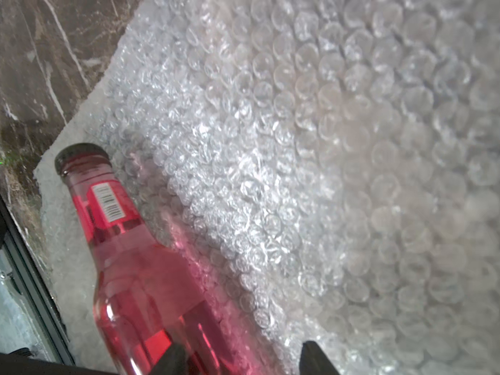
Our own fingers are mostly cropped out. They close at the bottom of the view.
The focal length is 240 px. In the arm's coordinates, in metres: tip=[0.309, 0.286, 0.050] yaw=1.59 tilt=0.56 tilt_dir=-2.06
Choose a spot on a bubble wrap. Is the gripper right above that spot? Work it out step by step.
Bubble wrap: pixel (353, 151)
Where the gripper would land: (279, 306)
Gap right in the picture ≈ 0.028 m
Gap up in the picture ≈ 0.073 m
Picture right, in the arm's axes = (cos(yaw), sin(yaw)) = (cos(1.59), sin(1.59)) = (-0.019, 1.000)
Picture up, in the arm's axes = (-sin(yaw), cos(yaw)) = (-1.000, -0.019)
Move = gap right × picture right + gap up × picture up = 0.028 × (-0.019, 1.000) + 0.073 × (-1.000, -0.019) = (-0.074, 0.027) m
Goal = tip + move = (0.309, 0.286) + (-0.074, 0.027) = (0.235, 0.313) m
Distance to move = √((-0.074)² + 0.027²) = 0.079 m
Lined up (within 0.02 m)? 0.079 ≥ 0.02, so no
